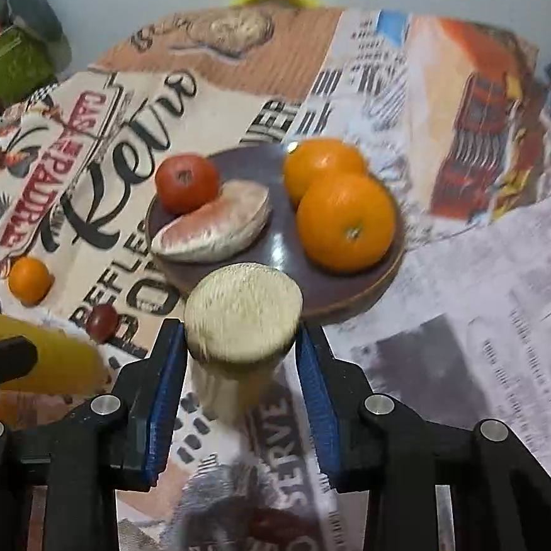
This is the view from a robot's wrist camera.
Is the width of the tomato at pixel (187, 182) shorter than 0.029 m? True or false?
false

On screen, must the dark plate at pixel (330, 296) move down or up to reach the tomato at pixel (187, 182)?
up

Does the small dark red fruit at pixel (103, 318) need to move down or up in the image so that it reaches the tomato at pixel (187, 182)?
up

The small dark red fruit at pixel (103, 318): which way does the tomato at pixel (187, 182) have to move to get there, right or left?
left

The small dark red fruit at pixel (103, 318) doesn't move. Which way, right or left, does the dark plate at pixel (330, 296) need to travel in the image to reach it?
left

